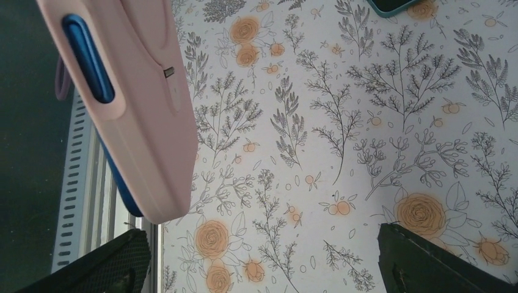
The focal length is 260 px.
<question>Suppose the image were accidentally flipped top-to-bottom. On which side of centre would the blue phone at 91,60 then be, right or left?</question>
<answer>Left</answer>
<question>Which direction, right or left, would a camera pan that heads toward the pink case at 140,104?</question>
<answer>Left</answer>
